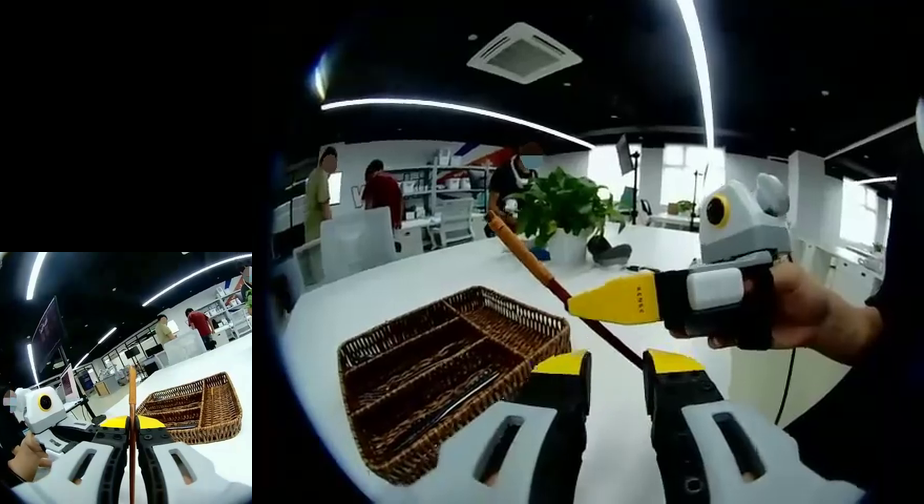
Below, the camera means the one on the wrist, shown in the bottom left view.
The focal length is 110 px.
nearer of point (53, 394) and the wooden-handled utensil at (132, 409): The wooden-handled utensil at (132, 409)
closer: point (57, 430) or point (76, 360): Point (57, 430)
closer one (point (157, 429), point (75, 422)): Point (157, 429)
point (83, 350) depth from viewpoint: 5021 millimeters
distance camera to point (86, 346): 4929 millimeters
